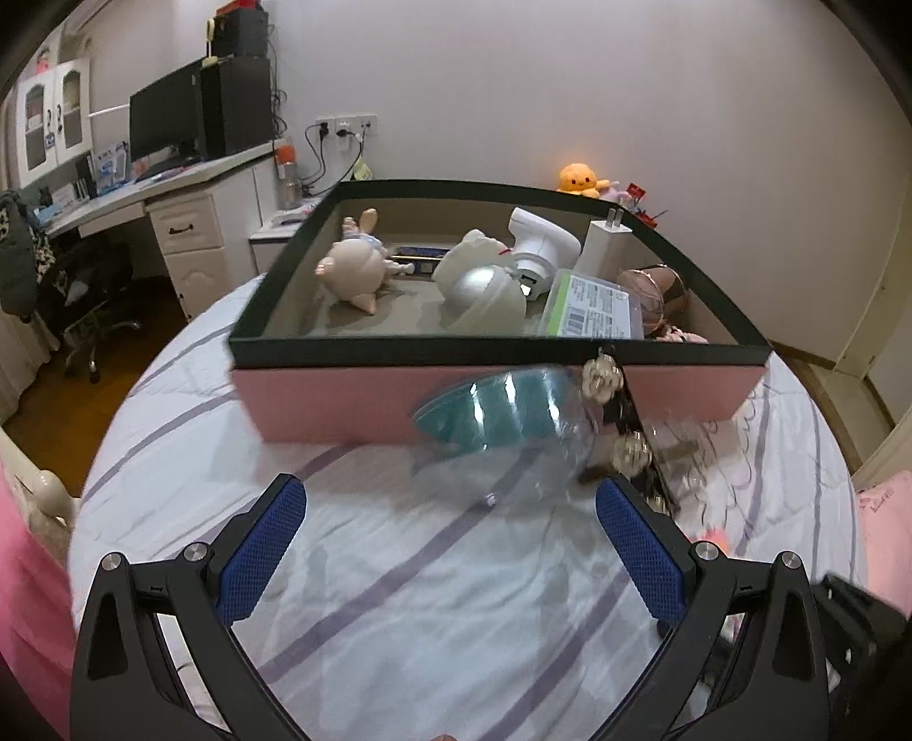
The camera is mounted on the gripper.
Given the teal label and the orange plush octopus, the farther one from the lens is the orange plush octopus.
The teal label is approximately 26 mm in width.
End to end, the teal label spans about 63 mm.
